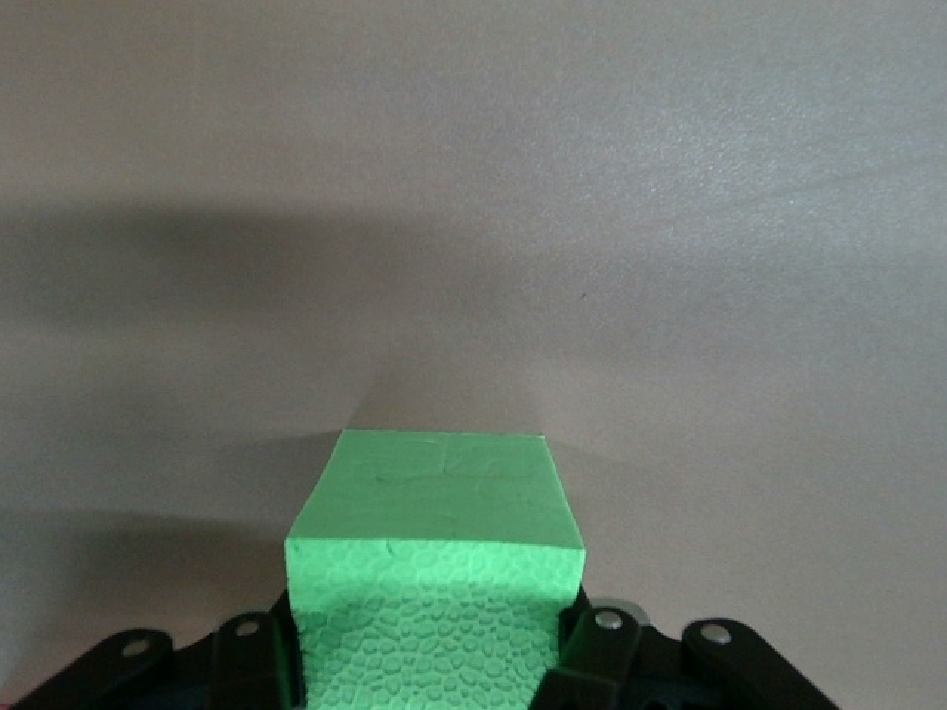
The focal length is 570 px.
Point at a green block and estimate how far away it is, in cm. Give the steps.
Location: (435, 553)
Edge pixels: (287, 570), (582, 570)
Size in the image = 582 - 287 = 295 px
Physical size ≈ 5.8 cm
Depth = focal length * physical size / size in the image = 570 * 5.8 / 295 = 11.2 cm
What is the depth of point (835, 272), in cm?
16.1
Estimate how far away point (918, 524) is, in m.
0.181
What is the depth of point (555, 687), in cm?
8.7
